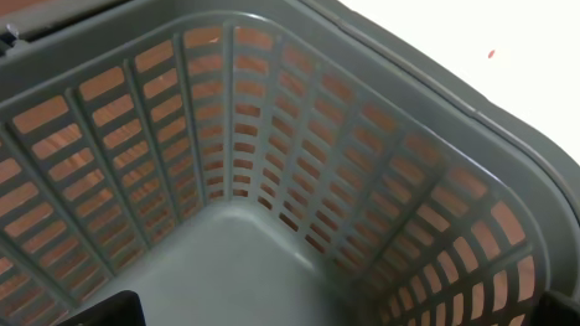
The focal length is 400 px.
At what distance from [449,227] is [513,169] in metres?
0.07

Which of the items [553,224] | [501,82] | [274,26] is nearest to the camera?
[553,224]

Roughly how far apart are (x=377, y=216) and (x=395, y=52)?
130 mm

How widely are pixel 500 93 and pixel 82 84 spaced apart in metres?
0.44

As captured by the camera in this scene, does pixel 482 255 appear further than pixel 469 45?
No

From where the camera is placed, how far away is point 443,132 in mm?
200

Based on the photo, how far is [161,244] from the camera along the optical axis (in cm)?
37.8

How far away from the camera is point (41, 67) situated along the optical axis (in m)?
0.19

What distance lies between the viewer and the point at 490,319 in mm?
190

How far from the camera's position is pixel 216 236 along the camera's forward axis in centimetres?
39.6

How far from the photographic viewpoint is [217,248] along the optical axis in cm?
39.0

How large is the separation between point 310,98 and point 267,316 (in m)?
0.21

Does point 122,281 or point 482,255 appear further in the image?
point 122,281

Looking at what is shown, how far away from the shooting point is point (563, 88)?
408 mm

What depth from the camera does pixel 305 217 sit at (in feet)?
1.18

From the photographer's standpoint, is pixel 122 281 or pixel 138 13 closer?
pixel 138 13

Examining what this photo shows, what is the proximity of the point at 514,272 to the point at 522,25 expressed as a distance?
0.33 metres

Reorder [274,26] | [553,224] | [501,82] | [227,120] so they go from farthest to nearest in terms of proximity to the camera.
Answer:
[501,82]
[227,120]
[274,26]
[553,224]

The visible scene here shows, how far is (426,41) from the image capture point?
0.49 meters

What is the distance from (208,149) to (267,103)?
0.08m

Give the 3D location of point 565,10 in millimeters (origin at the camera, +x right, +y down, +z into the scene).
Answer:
(271, -150, 368)

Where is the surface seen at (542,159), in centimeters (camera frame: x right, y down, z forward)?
(11.3, -0.2, 16.8)

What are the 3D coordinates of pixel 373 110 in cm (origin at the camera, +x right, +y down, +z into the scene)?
(4.9, -3.0, 23.0)
